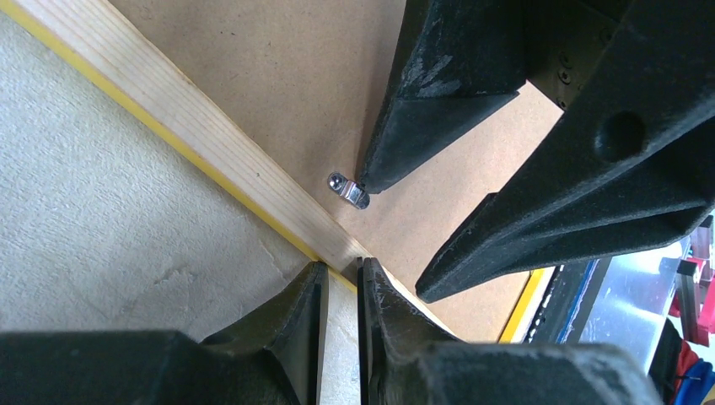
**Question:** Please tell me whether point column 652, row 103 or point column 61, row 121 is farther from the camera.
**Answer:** Point column 61, row 121.

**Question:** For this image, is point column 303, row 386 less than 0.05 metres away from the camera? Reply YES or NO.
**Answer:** NO.

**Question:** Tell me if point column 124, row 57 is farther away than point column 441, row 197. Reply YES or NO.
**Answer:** NO.

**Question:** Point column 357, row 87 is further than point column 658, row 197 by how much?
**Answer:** 0.056 metres.

